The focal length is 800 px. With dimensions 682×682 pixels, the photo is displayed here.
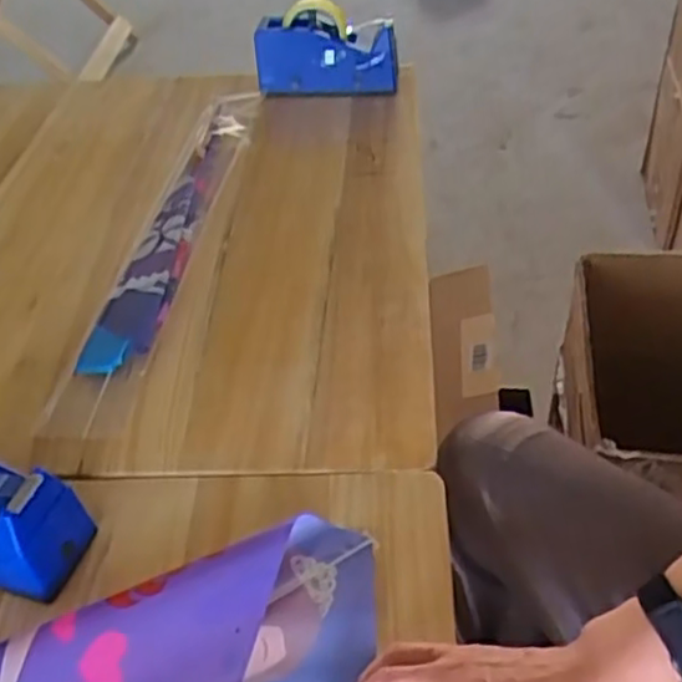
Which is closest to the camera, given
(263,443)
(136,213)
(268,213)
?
(263,443)

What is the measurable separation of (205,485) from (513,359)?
1144mm

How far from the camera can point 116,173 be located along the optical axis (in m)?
1.102

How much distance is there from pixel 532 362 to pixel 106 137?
1025 millimetres

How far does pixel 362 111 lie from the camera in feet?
3.789

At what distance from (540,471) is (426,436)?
0.111 metres

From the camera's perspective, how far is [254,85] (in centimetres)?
125.2

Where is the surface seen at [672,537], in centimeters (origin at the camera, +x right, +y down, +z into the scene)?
(26.2, 15.5, 62.9)

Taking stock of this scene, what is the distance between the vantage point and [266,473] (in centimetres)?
70.1

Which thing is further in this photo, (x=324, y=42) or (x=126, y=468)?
(x=324, y=42)

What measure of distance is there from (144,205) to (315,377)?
0.471 m

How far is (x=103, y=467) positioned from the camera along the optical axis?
0.721m

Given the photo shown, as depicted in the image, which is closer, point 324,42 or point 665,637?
point 665,637

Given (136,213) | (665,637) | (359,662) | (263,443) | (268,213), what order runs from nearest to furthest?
(665,637), (359,662), (263,443), (268,213), (136,213)

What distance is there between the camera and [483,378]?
41.03 inches

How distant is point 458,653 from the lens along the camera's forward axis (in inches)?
20.02

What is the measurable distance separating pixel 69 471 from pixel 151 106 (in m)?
0.647

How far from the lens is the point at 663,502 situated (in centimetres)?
64.4

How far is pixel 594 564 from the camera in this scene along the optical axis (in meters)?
0.633

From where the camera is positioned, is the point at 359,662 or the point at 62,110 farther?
the point at 62,110

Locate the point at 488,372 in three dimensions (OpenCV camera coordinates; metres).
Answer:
(0.194, 0.042, 1.047)

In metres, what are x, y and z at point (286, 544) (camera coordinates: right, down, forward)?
(-0.042, 0.159, 0.625)

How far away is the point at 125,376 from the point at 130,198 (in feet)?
1.301
